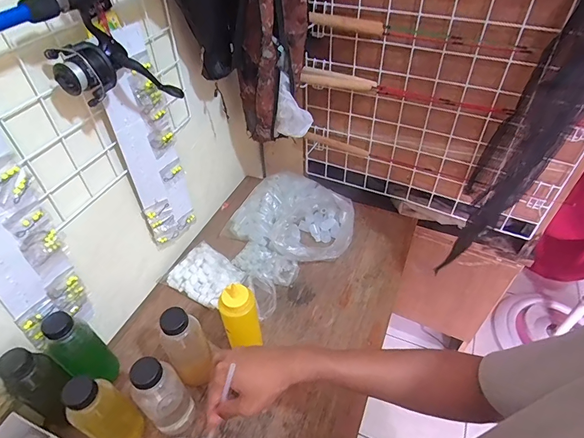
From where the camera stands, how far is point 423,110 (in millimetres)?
791

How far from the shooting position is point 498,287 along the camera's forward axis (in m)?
1.04

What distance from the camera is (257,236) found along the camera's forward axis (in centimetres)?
86.6

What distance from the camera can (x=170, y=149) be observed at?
2.207ft

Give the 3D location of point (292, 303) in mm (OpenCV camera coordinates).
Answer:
(1, 178, 776)

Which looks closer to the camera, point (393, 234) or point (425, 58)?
point (425, 58)

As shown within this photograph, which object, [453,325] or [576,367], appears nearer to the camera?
[576,367]

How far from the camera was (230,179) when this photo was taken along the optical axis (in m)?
0.99

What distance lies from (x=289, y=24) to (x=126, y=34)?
0.961ft

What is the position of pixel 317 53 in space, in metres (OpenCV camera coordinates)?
(0.055, -0.364, 0.809)

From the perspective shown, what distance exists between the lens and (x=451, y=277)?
1.07 metres

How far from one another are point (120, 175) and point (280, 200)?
14.69 inches

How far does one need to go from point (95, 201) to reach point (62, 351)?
0.776 feet

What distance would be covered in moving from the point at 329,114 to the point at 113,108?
0.51 m

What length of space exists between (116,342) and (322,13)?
77.1cm

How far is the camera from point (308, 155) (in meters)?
1.01

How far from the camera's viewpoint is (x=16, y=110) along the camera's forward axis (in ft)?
1.47

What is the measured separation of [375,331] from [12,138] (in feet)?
2.16

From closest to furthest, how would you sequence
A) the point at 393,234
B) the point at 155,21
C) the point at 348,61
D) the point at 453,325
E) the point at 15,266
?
1. the point at 15,266
2. the point at 155,21
3. the point at 348,61
4. the point at 393,234
5. the point at 453,325

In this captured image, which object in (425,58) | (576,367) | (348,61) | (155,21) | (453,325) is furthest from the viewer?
(453,325)

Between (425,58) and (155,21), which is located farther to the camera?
(425,58)

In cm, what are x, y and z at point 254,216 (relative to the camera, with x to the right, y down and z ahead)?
(-8.9, -0.6, 87.5)

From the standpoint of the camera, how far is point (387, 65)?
29.92 inches
